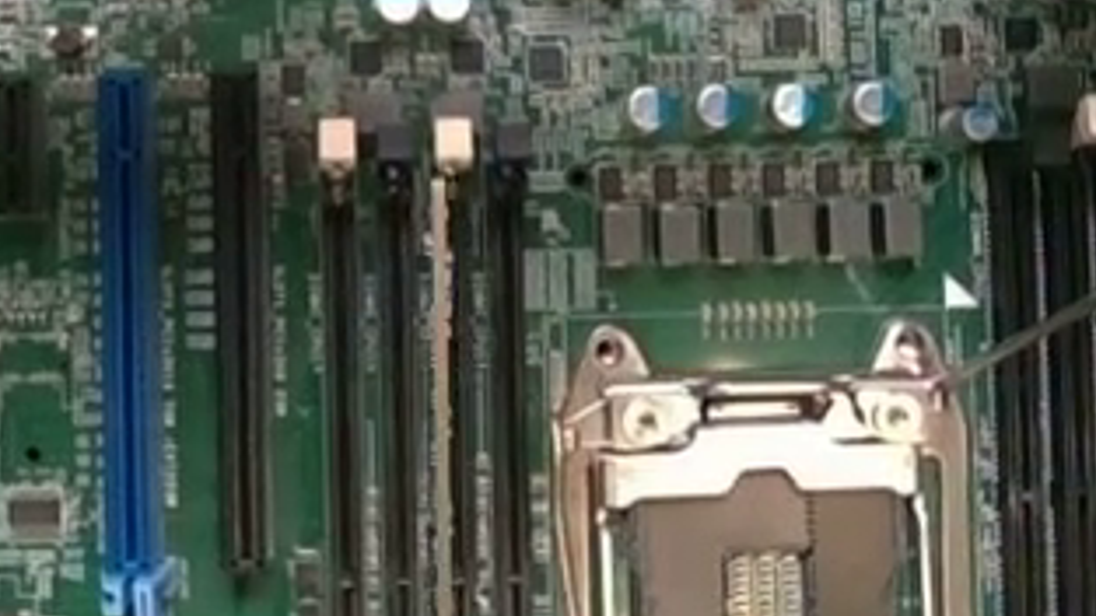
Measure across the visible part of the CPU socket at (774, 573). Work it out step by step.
Actual span ≈ 7.8 cm
Endpoints: (562, 579), (975, 569)
Span in pixels = √((975 - 562)² + (579 - 569)²) = 413 px
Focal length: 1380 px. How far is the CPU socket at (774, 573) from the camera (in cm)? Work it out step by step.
Distance from the camera = focal length × actual span / span in pixels = 1380 × 7.8 / 413 = 26.1 cm
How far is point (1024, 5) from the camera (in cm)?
26.2
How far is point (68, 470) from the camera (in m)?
0.258
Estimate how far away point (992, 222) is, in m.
0.259
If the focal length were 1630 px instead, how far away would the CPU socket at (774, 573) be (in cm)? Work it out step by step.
Distance from the camera = focal length × actual span / span in pixels = 1630 × 7.8 / 413 = 30.8 cm
